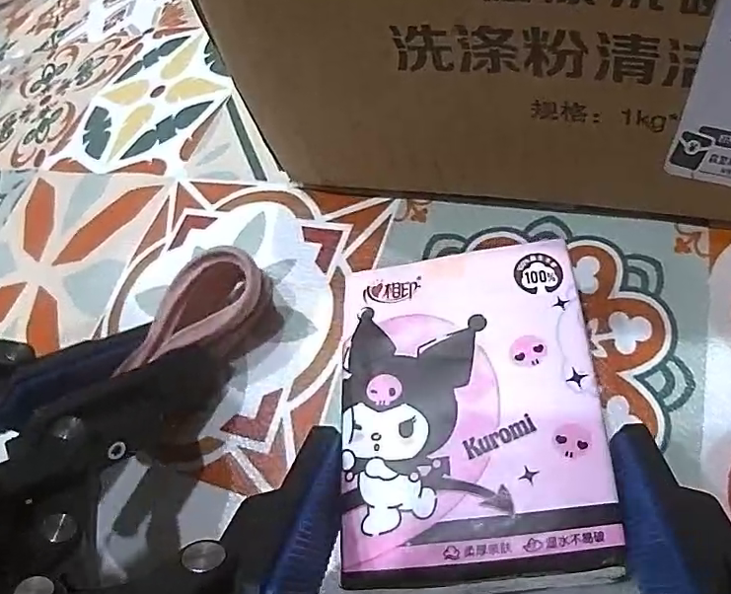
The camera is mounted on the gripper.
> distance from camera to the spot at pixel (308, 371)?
Around 158 mm
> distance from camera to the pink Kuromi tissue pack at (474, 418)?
Around 109 mm
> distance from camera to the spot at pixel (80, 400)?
Around 126 mm
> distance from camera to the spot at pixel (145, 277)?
Around 192 mm
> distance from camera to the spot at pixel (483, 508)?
Around 100 mm
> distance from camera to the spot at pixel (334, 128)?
Around 159 mm
